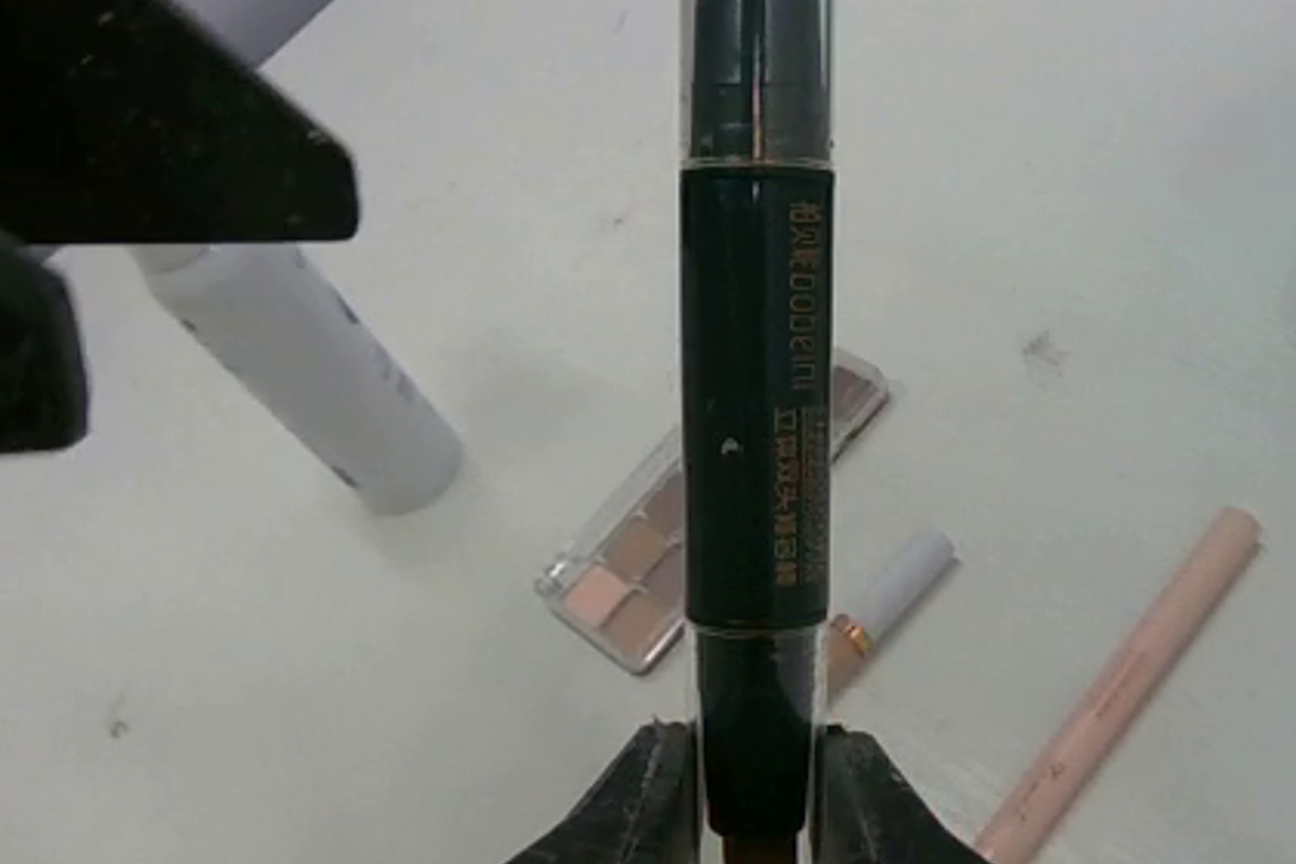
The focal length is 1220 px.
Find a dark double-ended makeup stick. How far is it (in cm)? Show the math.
Position in the image: (763, 310)
Edges: (683, 388), (828, 388)
Size in the image = 828 - 683 = 145 px
True size ≈ 1.5 cm
Distance = focal length · true size / size in the image = 1220 · 1.5 / 145 = 12.6 cm
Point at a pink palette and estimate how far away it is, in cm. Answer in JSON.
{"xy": [621, 584], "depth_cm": 40.2}
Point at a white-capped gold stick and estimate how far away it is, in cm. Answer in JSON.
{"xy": [890, 590], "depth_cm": 37.3}
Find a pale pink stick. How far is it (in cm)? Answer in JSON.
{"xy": [1124, 683], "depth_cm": 33.5}
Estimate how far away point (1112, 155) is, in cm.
43.8
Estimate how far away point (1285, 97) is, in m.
0.427
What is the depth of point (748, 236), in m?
0.124
